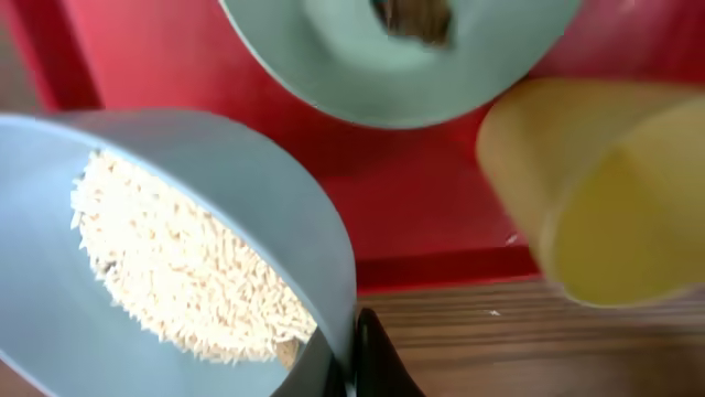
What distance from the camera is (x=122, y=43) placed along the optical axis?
14.8 centimetres

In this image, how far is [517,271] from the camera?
198 millimetres

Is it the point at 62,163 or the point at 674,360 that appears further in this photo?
the point at 674,360

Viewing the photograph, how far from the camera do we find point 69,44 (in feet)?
0.48

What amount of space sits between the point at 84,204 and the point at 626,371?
378 mm

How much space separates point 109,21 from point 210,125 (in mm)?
95

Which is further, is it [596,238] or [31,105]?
[31,105]

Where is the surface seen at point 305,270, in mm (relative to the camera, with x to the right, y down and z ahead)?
(-10, 15, 74)

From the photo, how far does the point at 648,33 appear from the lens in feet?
0.52

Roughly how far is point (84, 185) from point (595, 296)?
0.570ft

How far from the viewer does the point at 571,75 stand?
16.6cm

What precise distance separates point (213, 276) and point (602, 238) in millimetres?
146

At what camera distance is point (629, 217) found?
135 mm

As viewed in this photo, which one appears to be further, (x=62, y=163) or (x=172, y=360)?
(x=172, y=360)

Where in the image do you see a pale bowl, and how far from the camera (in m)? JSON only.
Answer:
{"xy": [166, 265], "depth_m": 0.126}

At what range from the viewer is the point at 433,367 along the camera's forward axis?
26.4 cm

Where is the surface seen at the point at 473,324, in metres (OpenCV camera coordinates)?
(0.083, 0.086, 0.245)

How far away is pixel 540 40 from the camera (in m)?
0.12
